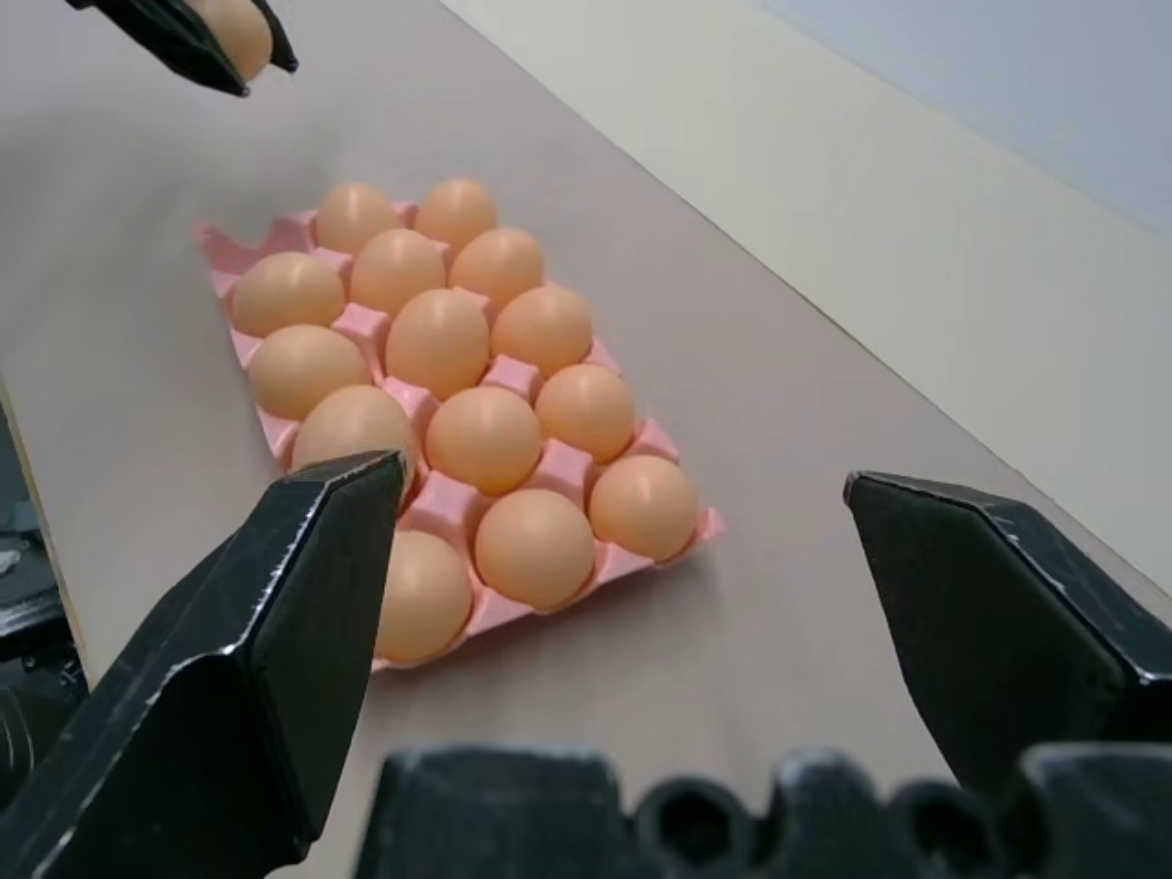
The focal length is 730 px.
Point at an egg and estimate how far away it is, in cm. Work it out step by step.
Pixel: (535, 541)
Endpoints: (482, 519), (590, 573)
Apparent size = √((590 - 482)² + (573 - 519)²) = 121 px
Actual size ≈ 3.9 cm
Distance from the camera = focal length × actual size / apparent size = 730 × 3.9 / 121 = 23.5 cm
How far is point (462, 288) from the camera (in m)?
0.32
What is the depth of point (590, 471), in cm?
26.8
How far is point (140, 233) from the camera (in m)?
0.36
